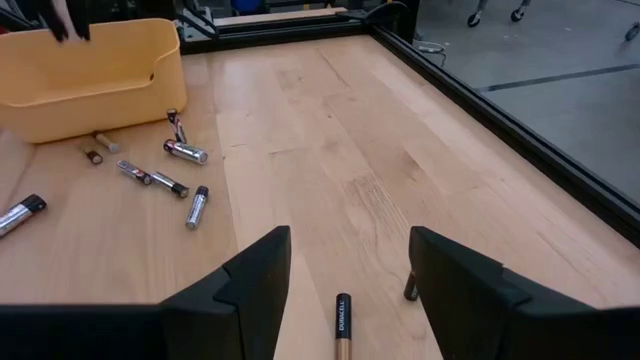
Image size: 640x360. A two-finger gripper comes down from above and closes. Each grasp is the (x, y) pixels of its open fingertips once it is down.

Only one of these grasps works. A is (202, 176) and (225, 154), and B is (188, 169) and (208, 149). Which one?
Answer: B

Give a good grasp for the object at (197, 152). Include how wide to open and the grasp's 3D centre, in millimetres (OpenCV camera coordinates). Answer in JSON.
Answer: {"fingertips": [[153, 146], [220, 164]], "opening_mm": 85, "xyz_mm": [-143, -28, 340]}

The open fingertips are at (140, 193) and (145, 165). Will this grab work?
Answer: No

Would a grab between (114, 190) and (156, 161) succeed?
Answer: Yes

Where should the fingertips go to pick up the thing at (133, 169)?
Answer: [[133, 202], [177, 165]]

